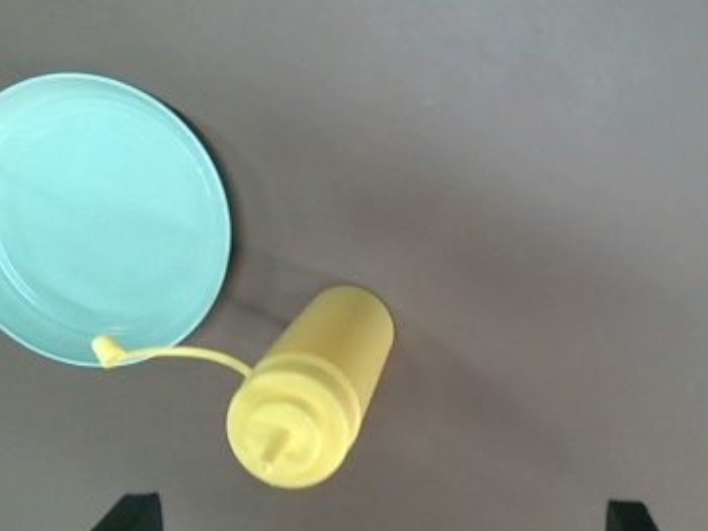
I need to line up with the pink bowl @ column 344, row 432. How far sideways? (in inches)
no pink bowl in this image
Locate the yellow mustard bottle with one point.
column 308, row 393
